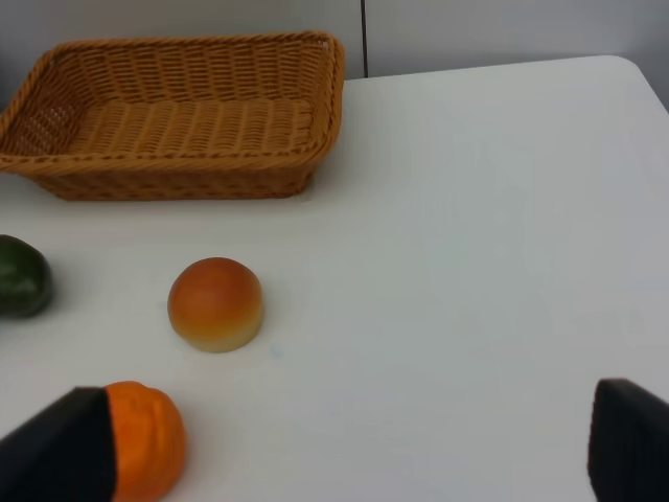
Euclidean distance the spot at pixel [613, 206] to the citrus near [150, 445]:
392 millimetres
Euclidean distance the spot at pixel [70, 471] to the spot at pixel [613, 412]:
91 millimetres
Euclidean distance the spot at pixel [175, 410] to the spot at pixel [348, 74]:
443 millimetres
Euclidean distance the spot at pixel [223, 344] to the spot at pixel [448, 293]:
167 millimetres
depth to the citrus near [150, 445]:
344 millimetres
